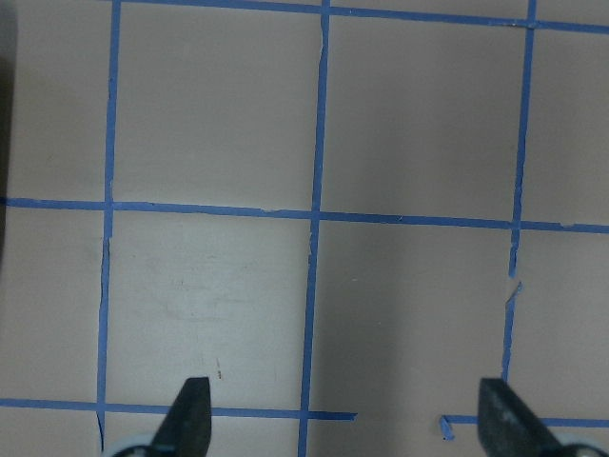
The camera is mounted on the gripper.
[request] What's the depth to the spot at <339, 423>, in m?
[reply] 0.545m
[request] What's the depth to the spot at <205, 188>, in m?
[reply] 0.510m
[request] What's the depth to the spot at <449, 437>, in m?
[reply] 0.538m
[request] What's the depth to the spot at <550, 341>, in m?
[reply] 0.550m
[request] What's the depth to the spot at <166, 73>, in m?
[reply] 0.493m
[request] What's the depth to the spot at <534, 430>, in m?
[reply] 0.116m
